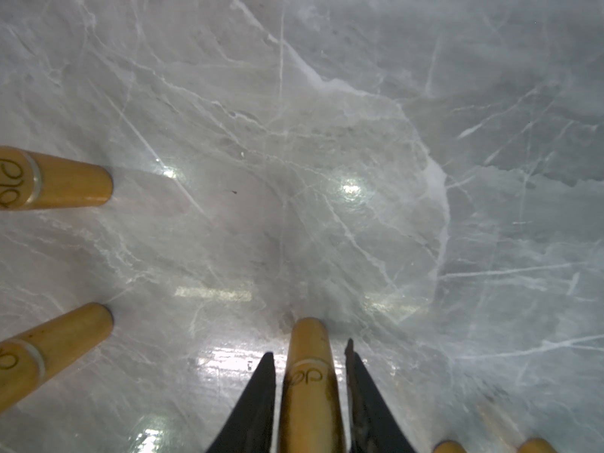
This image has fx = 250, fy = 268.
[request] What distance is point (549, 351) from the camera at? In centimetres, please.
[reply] 12.2 centimetres
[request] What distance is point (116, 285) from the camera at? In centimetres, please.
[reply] 12.5 centimetres
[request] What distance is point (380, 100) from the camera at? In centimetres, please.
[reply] 11.5 centimetres
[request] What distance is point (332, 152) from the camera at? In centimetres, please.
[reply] 11.7 centimetres
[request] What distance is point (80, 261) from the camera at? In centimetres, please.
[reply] 12.5 centimetres
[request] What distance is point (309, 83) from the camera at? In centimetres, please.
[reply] 11.5 centimetres
